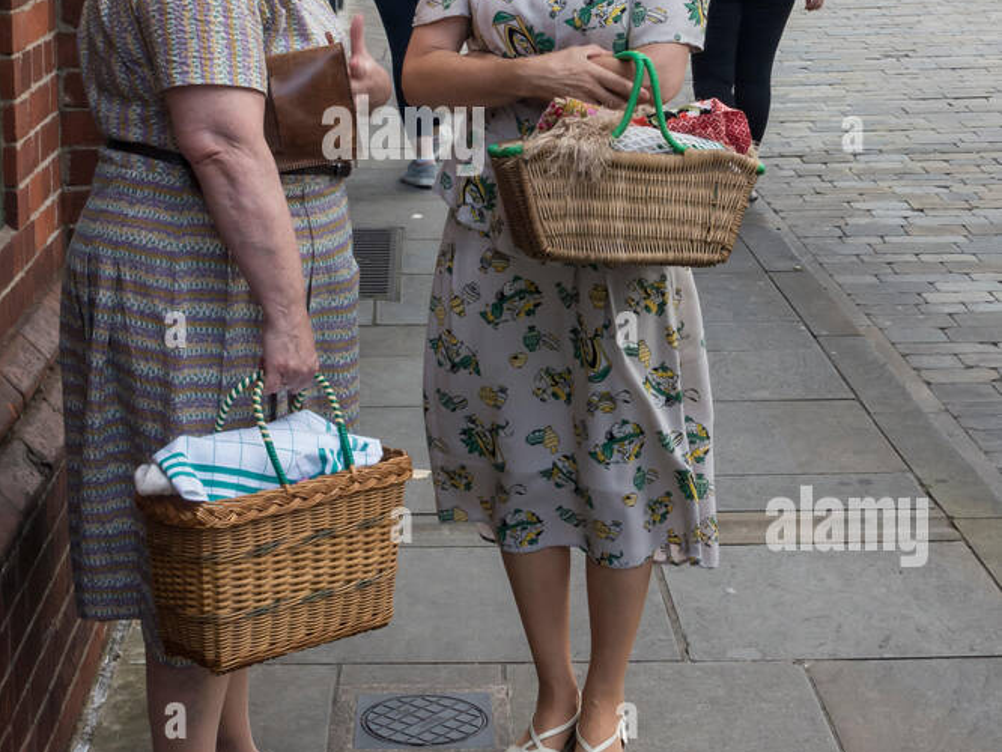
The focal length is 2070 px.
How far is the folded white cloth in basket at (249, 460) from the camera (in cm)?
306.4
